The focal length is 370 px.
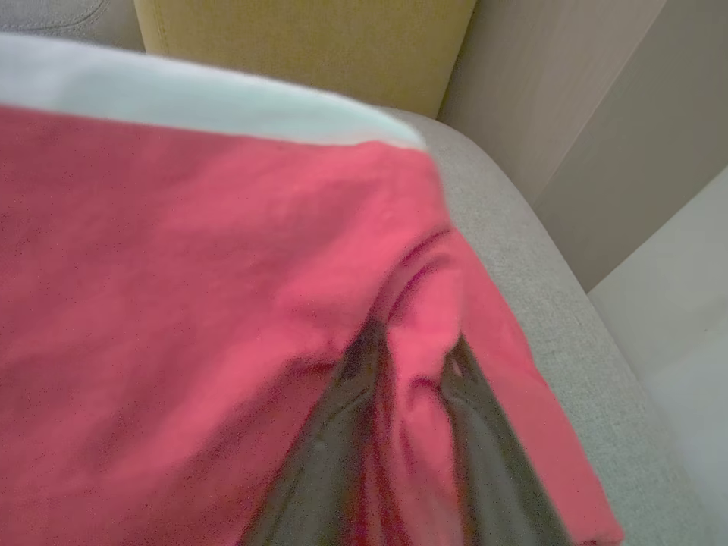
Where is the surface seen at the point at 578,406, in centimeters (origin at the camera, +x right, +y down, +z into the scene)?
(10.7, 6.6, 17.1)

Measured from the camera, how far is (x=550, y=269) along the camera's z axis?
23.8 centimetres

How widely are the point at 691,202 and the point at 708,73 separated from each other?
18.4cm

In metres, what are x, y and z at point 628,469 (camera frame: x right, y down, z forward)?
(0.122, 0.091, 0.153)

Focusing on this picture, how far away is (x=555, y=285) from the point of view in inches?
8.97

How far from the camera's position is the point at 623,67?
25.8 centimetres

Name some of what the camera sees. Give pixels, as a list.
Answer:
- garment [144, 303]

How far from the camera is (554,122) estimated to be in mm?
325

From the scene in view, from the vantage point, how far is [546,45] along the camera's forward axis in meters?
0.323

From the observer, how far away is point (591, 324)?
8.36 inches

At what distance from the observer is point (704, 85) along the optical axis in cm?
26.3

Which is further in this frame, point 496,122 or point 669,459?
point 496,122

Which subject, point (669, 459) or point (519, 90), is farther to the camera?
point (519, 90)

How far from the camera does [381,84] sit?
1.278ft

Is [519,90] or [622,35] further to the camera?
[519,90]

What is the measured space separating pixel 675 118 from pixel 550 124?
9.8 cm

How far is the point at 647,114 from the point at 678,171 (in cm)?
10.6

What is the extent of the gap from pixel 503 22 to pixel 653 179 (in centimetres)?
21.1
